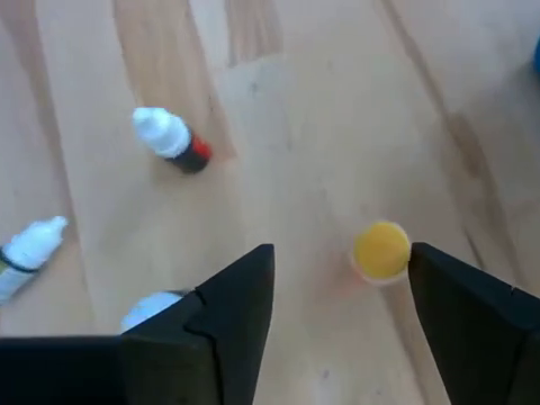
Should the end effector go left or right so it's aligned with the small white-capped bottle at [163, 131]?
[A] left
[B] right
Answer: A
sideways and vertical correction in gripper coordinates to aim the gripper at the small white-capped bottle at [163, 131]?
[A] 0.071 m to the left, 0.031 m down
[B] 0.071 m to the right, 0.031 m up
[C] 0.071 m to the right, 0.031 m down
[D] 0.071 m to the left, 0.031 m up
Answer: D
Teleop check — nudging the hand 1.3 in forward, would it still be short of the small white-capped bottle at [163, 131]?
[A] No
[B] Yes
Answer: B
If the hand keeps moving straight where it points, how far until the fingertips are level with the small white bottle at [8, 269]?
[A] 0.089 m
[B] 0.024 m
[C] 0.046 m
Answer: C
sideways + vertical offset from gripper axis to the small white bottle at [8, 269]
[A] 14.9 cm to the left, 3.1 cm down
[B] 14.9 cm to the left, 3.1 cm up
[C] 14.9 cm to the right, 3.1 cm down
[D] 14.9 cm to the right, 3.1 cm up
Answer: A
